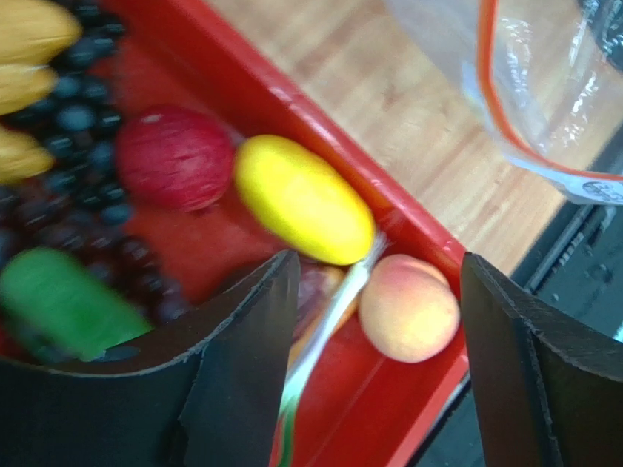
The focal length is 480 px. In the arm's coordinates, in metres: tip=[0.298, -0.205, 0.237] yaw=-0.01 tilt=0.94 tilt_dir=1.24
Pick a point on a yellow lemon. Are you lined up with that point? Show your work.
Yellow lemon: at (302, 198)
Spot straight below the gripper: (270, 232)
Offset right in the picture ~ 0.017 m
Offset up in the picture ~ 0.022 m
Picture right, in the arm's axes = (cos(yaw), sin(yaw)) = (cos(-0.01), sin(-0.01)) = (1.000, -0.010)
Picture up, in the arm's axes = (-sin(yaw), cos(yaw)) = (0.010, 1.000)
Move = offset right * picture right + offset up * picture up = 0.017 * (1.000, -0.010) + 0.022 * (0.010, 1.000) = (0.017, 0.022) m
Goal = tip + move = (0.298, -0.205) + (0.017, 0.022) = (0.315, -0.183) m
Length of the move = sqrt(0.017**2 + 0.022**2) = 0.028 m
Lined up (within 0.02 m)? 0.028 >= 0.02, so no
